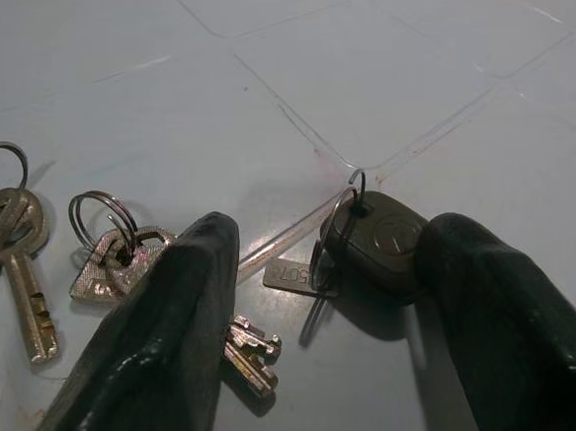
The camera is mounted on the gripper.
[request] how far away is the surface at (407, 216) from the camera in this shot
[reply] roughly 11 cm
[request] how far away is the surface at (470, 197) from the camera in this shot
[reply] roughly 13 cm
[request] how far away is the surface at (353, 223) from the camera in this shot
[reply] roughly 11 cm
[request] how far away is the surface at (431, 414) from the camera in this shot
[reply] roughly 9 cm
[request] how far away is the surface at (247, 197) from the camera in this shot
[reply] roughly 13 cm
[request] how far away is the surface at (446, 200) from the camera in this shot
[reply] roughly 13 cm
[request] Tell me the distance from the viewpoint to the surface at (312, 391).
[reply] roughly 9 cm
